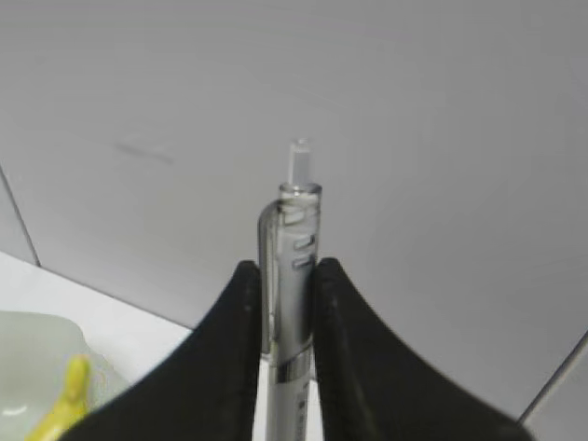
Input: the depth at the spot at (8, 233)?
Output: Measured from the camera, the spot at (8, 233) is 393mm away.
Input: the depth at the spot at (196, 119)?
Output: Measured from the camera, the spot at (196, 119) is 245mm away.
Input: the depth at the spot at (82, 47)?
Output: Measured from the camera, the spot at (82, 47) is 248mm away.
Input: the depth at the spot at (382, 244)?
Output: Measured from the camera, the spot at (382, 244) is 244mm away.
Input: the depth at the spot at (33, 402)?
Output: Measured from the camera, the spot at (33, 402) is 296mm away.
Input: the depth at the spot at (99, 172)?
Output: Measured from the camera, the spot at (99, 172) is 304mm away.
